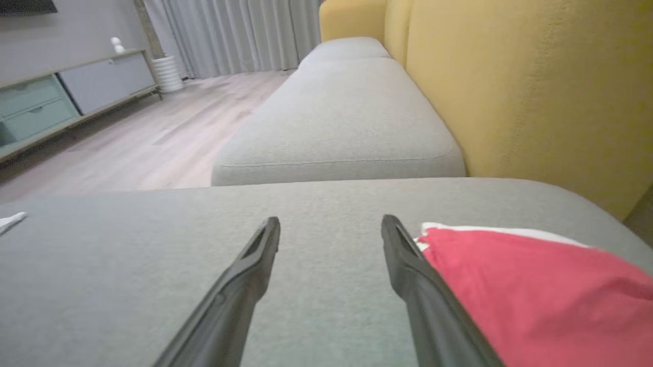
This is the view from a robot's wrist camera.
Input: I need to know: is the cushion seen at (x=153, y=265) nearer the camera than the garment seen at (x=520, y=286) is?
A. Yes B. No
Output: B
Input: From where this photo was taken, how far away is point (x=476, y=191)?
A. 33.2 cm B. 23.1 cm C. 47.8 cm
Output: A
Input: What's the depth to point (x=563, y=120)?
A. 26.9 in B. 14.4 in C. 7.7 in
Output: B
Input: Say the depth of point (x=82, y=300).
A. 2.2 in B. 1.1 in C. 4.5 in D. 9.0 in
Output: D
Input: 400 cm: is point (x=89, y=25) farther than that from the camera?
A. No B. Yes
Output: A
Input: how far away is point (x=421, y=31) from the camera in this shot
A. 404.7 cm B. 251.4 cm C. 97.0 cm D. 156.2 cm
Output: C
